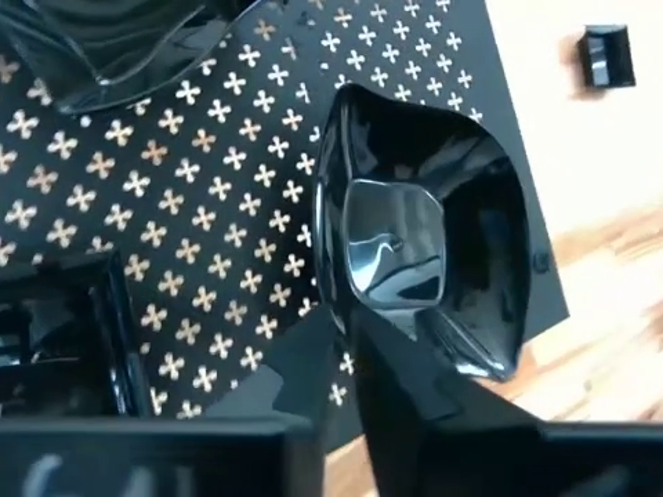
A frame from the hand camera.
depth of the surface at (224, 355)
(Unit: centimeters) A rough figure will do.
14 centimeters
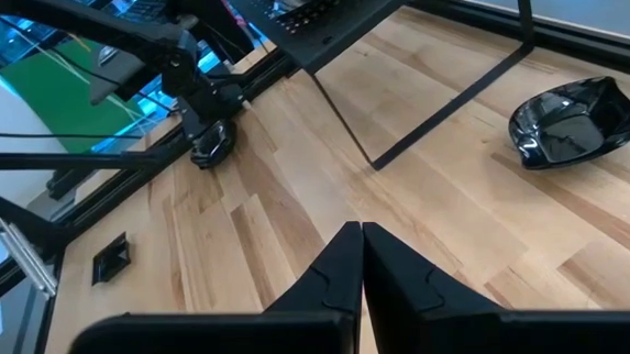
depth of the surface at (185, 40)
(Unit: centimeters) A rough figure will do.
57 centimeters
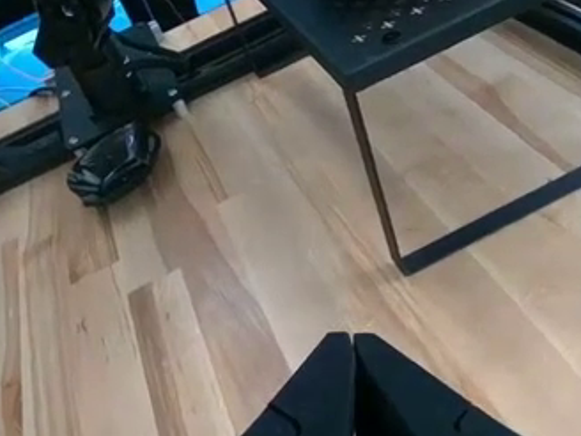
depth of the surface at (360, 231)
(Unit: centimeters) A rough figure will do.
41 centimeters
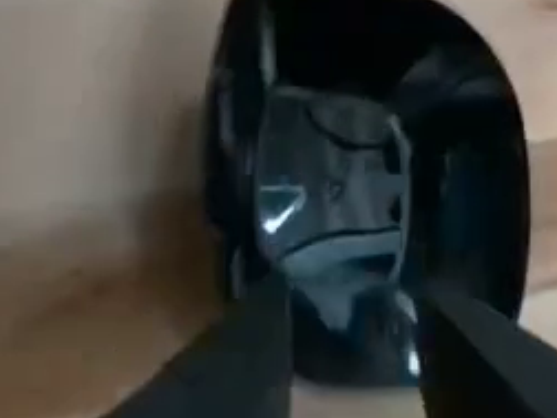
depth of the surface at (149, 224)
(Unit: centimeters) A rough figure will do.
16 centimeters
